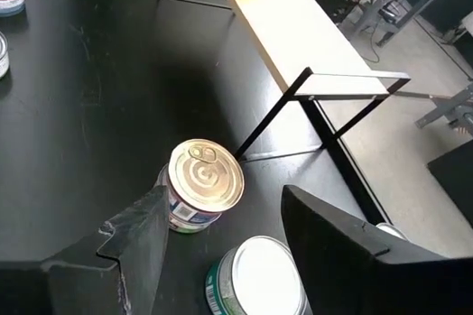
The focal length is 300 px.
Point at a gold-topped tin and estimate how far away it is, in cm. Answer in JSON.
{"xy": [204, 171], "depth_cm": 31.4}
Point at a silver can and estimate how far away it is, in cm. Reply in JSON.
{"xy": [255, 287], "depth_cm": 27.4}
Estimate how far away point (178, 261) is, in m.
0.32
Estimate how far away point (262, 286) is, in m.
0.28
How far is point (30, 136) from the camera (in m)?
0.34
